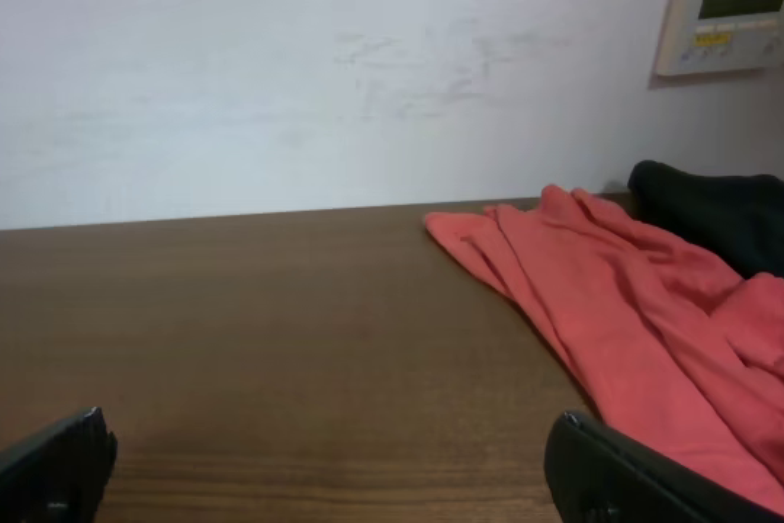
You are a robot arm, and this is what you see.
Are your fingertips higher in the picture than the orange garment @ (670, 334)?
no
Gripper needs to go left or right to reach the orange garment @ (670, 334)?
right
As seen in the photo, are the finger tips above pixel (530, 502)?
yes
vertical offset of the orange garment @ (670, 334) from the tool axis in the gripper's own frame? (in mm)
down by 111
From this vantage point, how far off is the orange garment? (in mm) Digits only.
325
